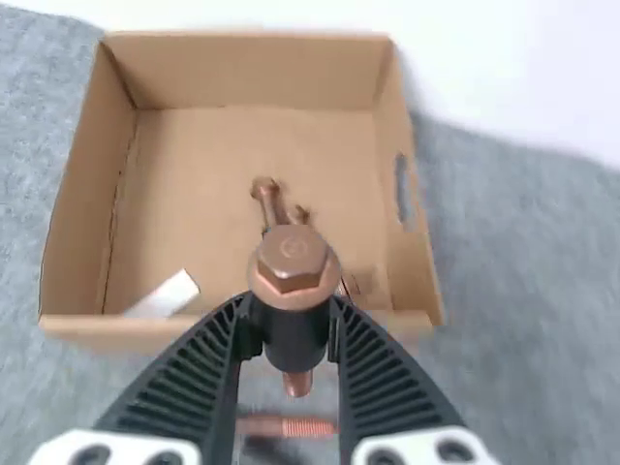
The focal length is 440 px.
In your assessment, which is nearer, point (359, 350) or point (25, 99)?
point (359, 350)

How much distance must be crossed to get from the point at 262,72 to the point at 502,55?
16.6 cm

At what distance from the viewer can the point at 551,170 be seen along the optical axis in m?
0.346

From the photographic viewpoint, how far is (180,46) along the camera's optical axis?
289 millimetres

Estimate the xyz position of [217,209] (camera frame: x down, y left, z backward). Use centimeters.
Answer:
(-1.6, 7.1, -30.6)

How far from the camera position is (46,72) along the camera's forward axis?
0.351m

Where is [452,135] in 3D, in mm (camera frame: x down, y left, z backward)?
(-79, -109, -355)

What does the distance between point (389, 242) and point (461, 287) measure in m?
0.057

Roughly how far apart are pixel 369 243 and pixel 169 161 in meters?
0.158

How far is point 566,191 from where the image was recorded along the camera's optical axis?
13.32 inches

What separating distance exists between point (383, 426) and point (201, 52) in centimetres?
27.8

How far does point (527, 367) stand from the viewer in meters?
0.275

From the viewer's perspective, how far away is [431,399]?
86 millimetres

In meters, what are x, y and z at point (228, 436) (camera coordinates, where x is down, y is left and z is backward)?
(0.041, 0.018, -0.088)

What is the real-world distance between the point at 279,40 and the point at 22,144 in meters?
0.203

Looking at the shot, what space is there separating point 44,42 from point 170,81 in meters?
0.143

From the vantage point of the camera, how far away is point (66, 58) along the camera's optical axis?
358 millimetres

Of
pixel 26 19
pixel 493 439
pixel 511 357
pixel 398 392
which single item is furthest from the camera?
pixel 26 19

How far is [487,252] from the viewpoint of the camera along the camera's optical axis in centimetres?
30.9

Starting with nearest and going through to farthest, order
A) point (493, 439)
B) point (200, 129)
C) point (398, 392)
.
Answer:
point (398, 392) < point (493, 439) < point (200, 129)

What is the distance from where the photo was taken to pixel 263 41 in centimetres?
28.8

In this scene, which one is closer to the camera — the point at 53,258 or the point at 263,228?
the point at 53,258

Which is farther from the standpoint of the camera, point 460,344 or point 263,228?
point 263,228
